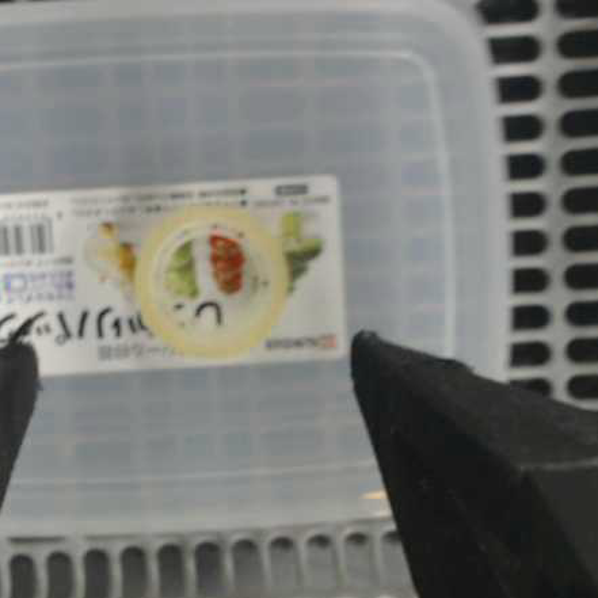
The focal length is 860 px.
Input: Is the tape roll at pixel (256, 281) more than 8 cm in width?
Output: Nope
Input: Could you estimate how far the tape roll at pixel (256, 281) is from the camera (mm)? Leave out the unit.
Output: 248
